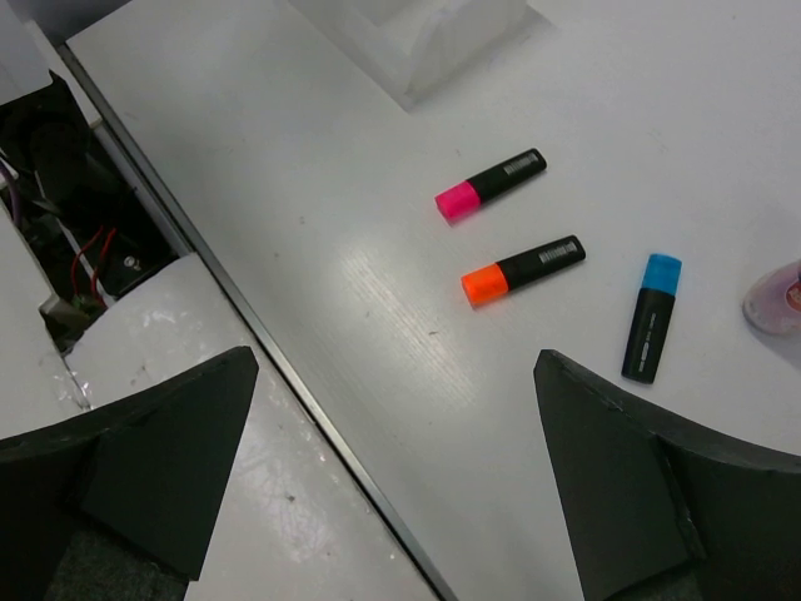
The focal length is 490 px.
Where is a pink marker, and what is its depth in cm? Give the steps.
Position in the image: (491, 184)
Edge pixels: (441, 211), (542, 157)
Size in the image = √((542 − 441)² + (211 − 157)²) = 115 px
Real size ≈ 10.4 cm
Distance from the camera = focal length × real size ÷ size in the image = 490 × 10.4 ÷ 115 = 44.3 cm
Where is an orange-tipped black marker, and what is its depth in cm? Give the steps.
Position in the image: (510, 274)
Edge pixels: (465, 293), (580, 244)
Size in the image = √((580 − 465)² + (293 − 244)²) = 125 px
Real size ≈ 10.5 cm
Distance from the camera = focal length × real size ÷ size in the image = 490 × 10.5 ÷ 125 = 41.2 cm
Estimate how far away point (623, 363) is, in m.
0.379
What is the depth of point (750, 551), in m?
0.057
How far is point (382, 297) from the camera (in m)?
0.422
